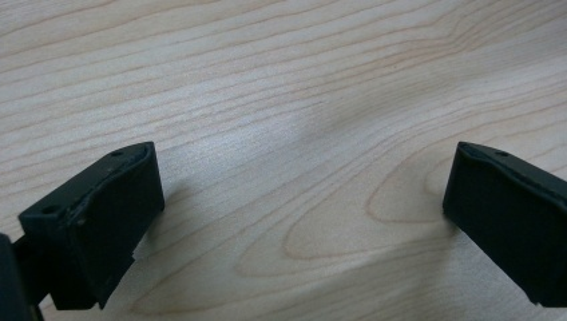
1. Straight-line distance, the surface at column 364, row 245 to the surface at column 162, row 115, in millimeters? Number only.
85
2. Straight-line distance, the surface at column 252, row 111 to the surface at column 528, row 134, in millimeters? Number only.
105
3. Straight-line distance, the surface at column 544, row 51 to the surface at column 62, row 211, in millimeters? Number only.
178
